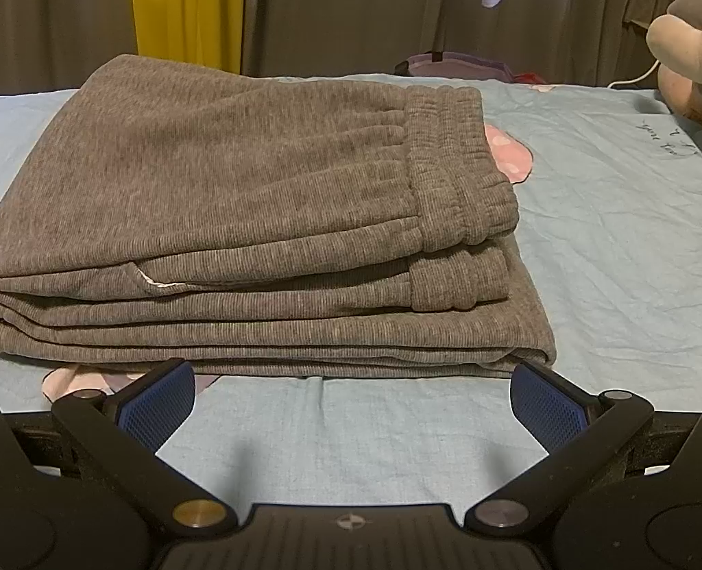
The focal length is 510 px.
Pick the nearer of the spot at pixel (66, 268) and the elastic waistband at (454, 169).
the spot at pixel (66, 268)
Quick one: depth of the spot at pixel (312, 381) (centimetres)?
approx. 23.9 centimetres
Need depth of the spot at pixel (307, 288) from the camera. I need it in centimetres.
approx. 23.3 centimetres
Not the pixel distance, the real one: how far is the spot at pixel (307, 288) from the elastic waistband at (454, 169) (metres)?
approx. 0.097 metres
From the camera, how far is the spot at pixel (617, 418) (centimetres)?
approx. 8.0 centimetres
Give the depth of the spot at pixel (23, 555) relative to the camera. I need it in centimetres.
approx. 4.5 centimetres
